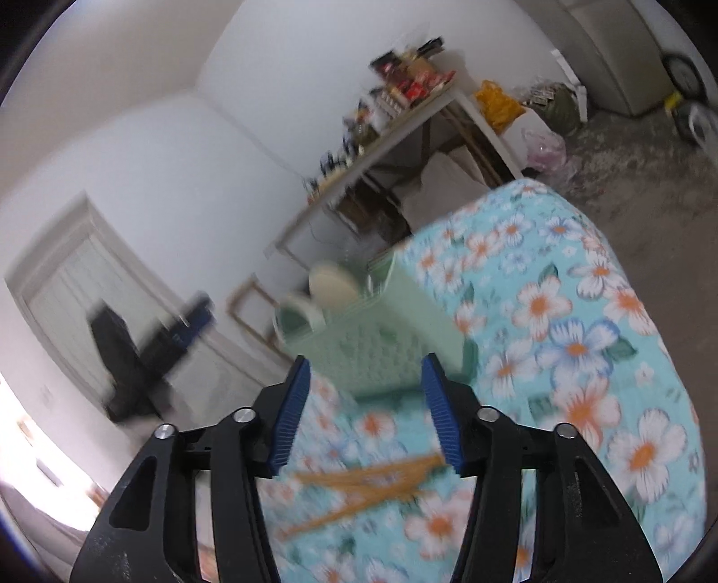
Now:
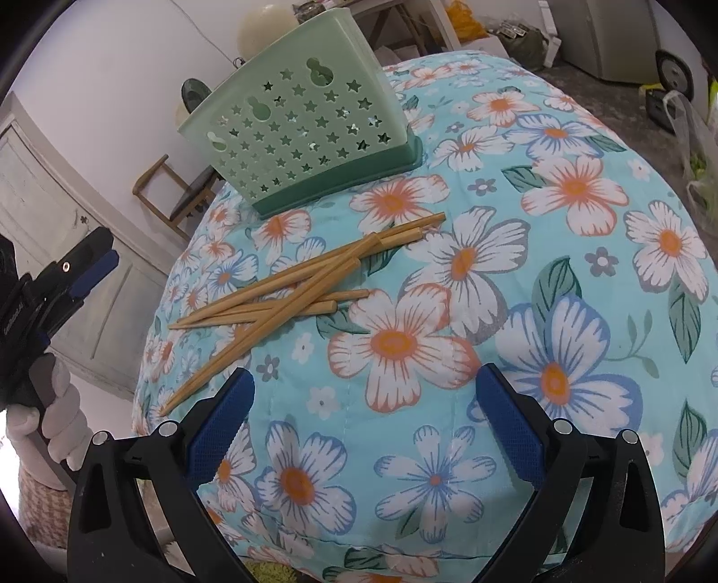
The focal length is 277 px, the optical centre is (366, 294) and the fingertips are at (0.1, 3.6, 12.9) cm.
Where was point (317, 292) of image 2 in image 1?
[401, 488]
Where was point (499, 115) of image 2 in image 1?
[536, 321]
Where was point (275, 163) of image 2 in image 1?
[363, 375]
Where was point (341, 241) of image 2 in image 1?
[417, 451]
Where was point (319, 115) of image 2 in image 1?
[391, 355]
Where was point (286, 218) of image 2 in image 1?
[378, 420]
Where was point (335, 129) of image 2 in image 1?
[405, 363]
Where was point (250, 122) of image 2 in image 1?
[340, 354]
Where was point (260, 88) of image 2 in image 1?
[344, 339]
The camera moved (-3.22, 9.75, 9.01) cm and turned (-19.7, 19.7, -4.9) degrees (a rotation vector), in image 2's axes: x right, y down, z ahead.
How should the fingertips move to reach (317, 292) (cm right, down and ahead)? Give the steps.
In image 1: (401, 488)
Lens distortion: too large to triangulate
Estimated depth ≈ 15.5 cm
Right of the camera = (x − centre x) × depth / focal length = (317 − 366) × 15.5 / 277 = -2.7 cm
Down from the camera = (y − centre y) × depth / focal length = (292 − 294) × 15.5 / 277 = -0.1 cm
Offset = (right, down, depth) − fingertips = (-2.7, -0.1, 15.5) − (0.1, 3.6, 12.9) = (-2.8, -3.7, 2.6) cm
Between the fingers? no
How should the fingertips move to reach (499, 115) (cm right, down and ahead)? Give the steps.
In image 1: (536, 321)
Lens distortion: too large to triangulate
Estimated depth ≈ 17.1 cm
Right of the camera ≈ 10.8 cm
Down from the camera ≈ -14.7 cm
Offset = (right, down, depth) − fingertips = (10.8, -14.7, 17.1) − (0.1, 3.6, 12.9) = (10.7, -18.3, 4.2) cm
Between the fingers? no
